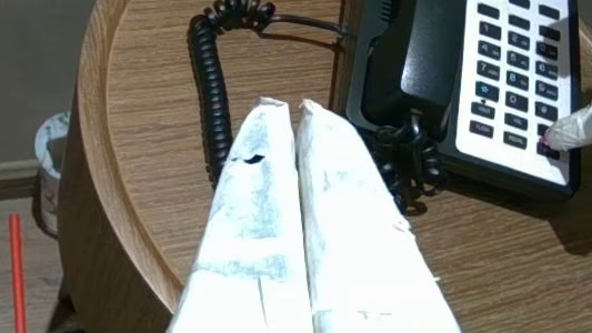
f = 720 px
- What's the camera's distance to pixel (x=392, y=3), in millimetres?
- 436 mm
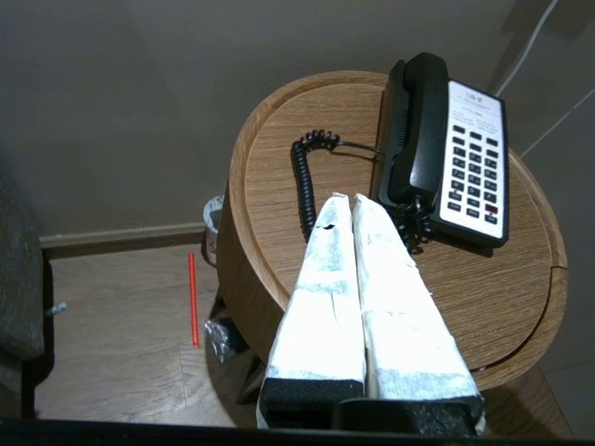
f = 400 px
- What's the camera's distance to pixel (x=572, y=114), in millimetres?
- 907 mm
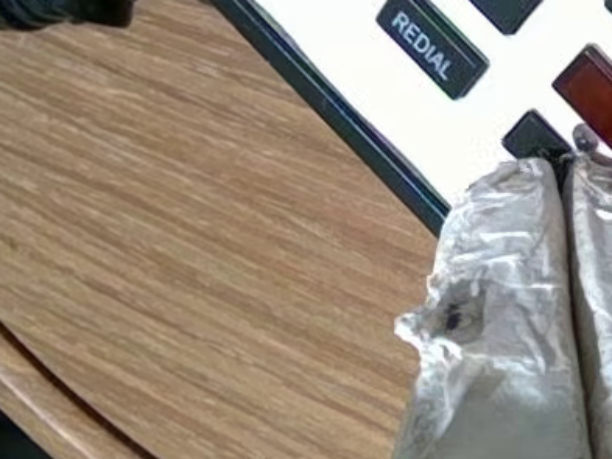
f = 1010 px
- What's the camera's distance to pixel (x=156, y=22), in millimetres?
- 192 mm
